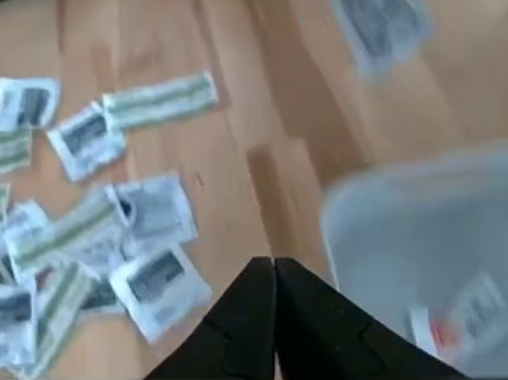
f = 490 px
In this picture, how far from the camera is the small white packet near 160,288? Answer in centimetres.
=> Close to 32.3 cm.
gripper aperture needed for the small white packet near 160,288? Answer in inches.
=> 2.0 in
